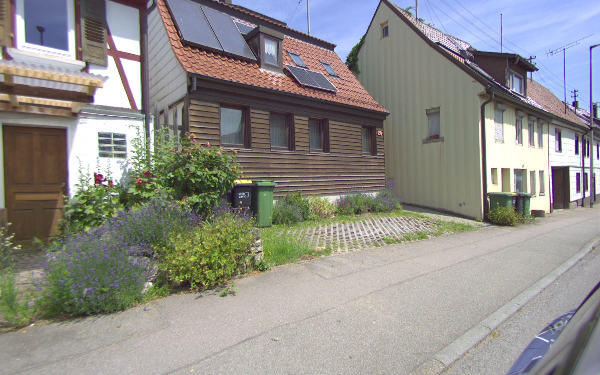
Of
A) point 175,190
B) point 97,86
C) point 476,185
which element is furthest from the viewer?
point 476,185

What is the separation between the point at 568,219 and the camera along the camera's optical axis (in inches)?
495

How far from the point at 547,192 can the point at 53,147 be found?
19403 mm

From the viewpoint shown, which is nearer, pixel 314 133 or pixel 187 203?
pixel 187 203

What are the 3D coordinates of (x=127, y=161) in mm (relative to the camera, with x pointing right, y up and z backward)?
(-3333, 424, -6160)

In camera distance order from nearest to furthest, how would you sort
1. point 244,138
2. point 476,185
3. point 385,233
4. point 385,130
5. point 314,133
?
point 385,233
point 244,138
point 314,133
point 476,185
point 385,130

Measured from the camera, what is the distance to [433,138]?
472 inches

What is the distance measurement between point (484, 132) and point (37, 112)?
12148 millimetres

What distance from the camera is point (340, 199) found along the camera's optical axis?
969 cm

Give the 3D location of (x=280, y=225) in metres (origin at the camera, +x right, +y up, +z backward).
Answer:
(-0.37, -0.97, -7.52)

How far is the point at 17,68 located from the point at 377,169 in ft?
32.9

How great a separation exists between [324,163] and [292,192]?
159cm

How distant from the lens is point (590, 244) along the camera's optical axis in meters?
7.38

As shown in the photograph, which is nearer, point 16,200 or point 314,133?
point 16,200

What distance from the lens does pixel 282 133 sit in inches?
360

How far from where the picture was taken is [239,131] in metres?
8.18

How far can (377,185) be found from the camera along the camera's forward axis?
11292 millimetres

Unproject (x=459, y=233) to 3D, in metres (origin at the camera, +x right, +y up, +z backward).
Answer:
(4.21, -1.24, -7.97)

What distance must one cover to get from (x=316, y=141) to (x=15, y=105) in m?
7.39

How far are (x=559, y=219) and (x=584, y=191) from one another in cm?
1092

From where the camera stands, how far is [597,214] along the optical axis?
50.1ft

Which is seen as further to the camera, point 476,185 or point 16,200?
point 476,185

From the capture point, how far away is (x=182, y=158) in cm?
466
